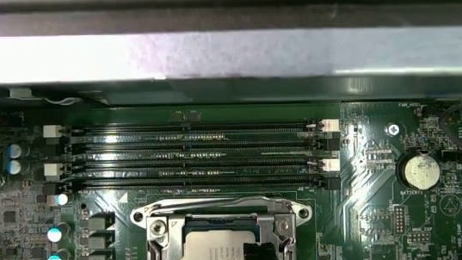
the round silver coin battery seen at (421, 168) width, estimated (metres)	0.021
3D distance between the round silver coin battery seen at (421, 168) and the large cut-out seen at (138, 217) (metres)	0.161
